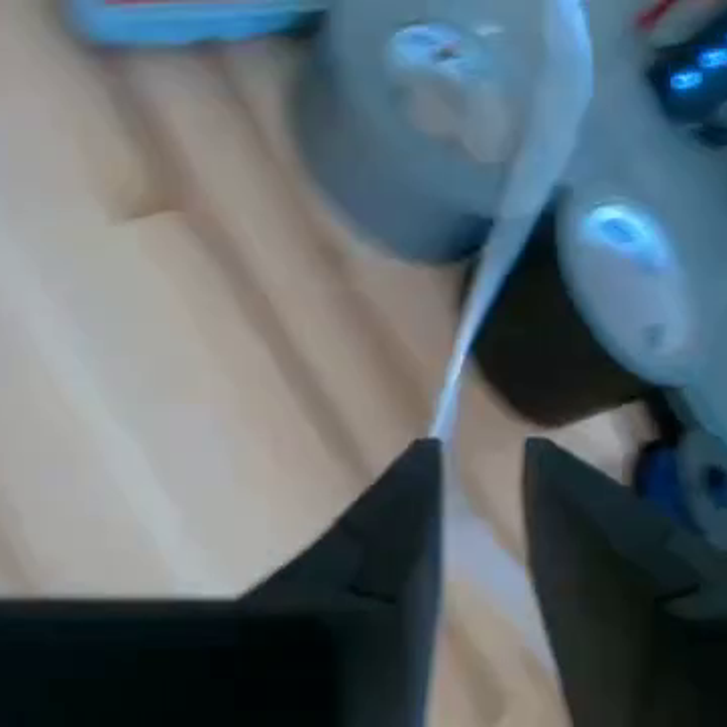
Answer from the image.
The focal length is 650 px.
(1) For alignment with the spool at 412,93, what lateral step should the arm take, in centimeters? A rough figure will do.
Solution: left 2 centimeters
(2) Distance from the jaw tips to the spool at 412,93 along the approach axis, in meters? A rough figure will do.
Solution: about 0.24 meters
